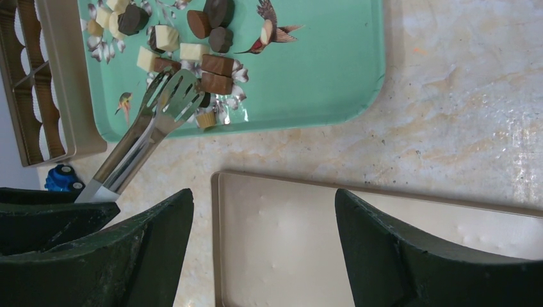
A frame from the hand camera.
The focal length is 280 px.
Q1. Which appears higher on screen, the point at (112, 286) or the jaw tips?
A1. The jaw tips

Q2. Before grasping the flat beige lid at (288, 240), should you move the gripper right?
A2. Yes

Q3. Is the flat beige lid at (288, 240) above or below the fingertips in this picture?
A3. Below

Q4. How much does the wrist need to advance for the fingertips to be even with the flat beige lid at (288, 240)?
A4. Around 4.7 cm

